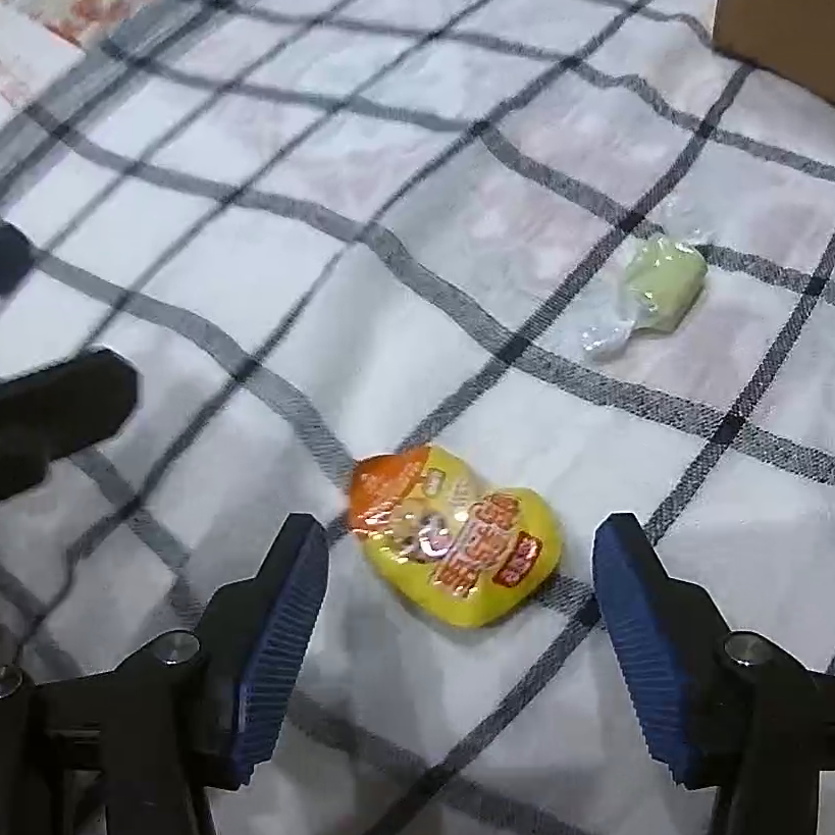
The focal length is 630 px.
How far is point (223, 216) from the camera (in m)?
0.20
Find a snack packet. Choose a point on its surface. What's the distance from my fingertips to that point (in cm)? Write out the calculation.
Where the fingertips would meet: at (465, 531), depth ≈ 12.9 cm
Snack packet: at (464, 550), depth ≈ 12.4 cm
Ahead = object depth - fingertip depth = 12.4 - 12.9 = -0.5 cm
Right of the fingertips ≈ 0.0 cm
Down from the fingertips ≈ 0.3 cm
Straight-line distance = √(ahead² + right² + down²) = √((-0.5)² + 0.0² + 0.3²) = 0.6 cm
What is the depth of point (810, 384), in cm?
14.7
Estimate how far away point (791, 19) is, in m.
0.18
